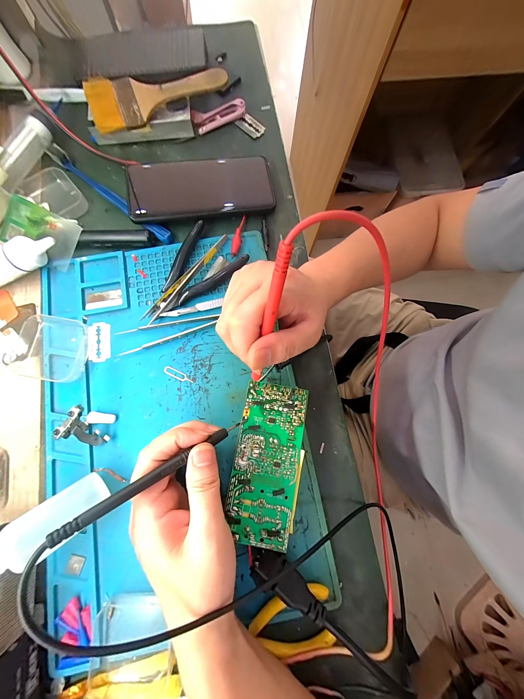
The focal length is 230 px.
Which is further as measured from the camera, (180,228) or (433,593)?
(433,593)

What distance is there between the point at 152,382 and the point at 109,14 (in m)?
1.137

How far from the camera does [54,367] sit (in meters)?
0.231

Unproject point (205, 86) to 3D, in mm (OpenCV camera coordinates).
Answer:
(-69, -313, 282)

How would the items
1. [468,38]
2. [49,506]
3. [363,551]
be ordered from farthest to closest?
[468,38] → [363,551] → [49,506]

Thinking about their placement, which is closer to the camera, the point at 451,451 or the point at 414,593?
the point at 451,451

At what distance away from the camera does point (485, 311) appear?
1.120 feet

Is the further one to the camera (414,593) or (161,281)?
(414,593)

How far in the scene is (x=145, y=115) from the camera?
0.904 feet

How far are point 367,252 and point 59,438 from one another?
0.366m

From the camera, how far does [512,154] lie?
1.095 m

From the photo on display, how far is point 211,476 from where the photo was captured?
6.32 inches

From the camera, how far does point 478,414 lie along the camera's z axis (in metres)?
0.246

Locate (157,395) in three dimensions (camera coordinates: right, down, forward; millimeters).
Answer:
(-108, 48, 233)

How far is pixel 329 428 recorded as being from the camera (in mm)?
233

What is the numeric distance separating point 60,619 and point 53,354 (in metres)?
0.232

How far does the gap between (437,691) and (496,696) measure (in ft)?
0.552

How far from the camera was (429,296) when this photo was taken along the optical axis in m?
0.628

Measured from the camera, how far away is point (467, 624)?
0.783 m

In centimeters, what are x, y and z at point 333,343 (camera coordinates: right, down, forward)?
(16.5, -1.2, 53.8)

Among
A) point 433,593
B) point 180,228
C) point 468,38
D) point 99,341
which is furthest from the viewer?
point 433,593

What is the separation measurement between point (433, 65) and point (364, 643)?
38.21 inches

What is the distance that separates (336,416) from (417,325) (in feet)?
1.079
